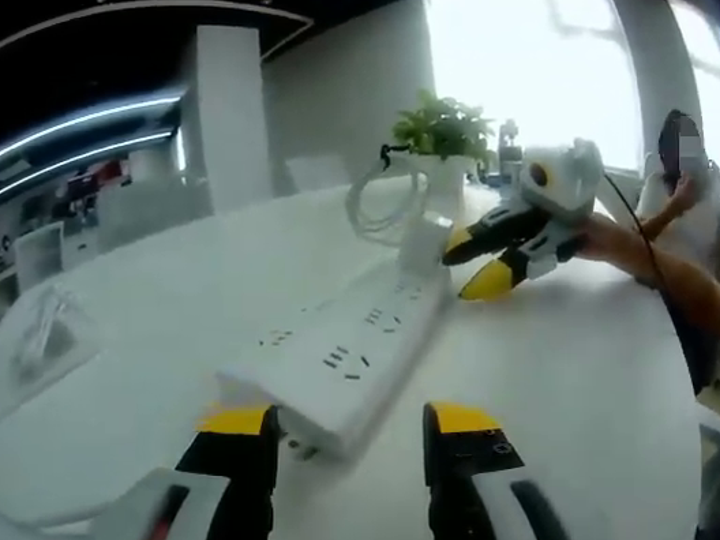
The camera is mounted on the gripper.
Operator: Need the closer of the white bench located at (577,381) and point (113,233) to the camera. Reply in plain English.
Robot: The white bench located at (577,381) sits closer.
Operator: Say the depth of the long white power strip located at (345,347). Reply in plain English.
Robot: The depth is 164 mm.
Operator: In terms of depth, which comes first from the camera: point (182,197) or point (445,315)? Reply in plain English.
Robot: Point (445,315) is closer to the camera.
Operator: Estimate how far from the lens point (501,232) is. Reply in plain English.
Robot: Estimated at 281 mm.
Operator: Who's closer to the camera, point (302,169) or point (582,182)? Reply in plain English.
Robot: point (582,182)
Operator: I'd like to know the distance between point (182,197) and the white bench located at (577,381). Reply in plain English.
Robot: I get 1275 mm.
